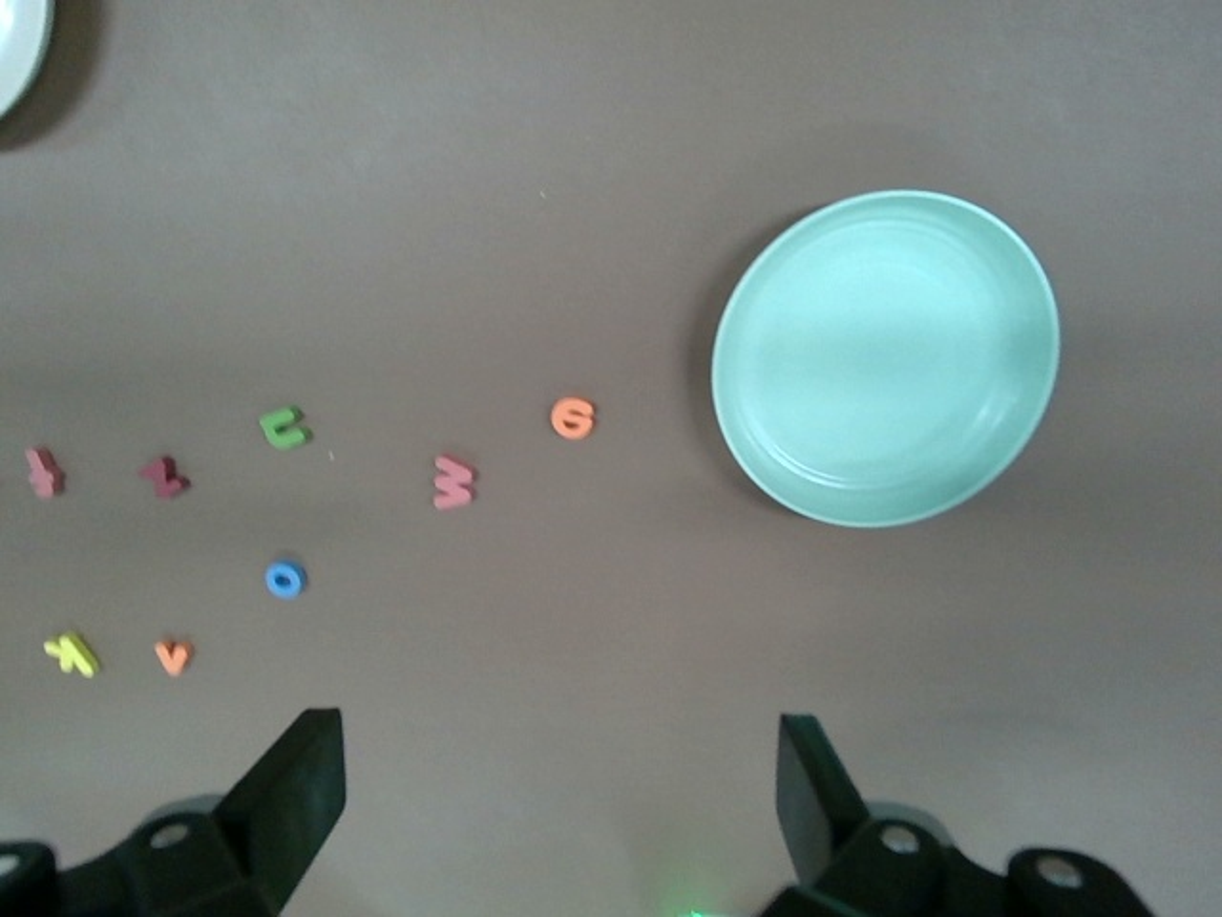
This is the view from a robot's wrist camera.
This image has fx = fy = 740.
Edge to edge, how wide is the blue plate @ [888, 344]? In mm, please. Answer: Approximately 198 mm.
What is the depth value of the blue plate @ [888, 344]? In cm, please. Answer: Its depth is about 44.5 cm.
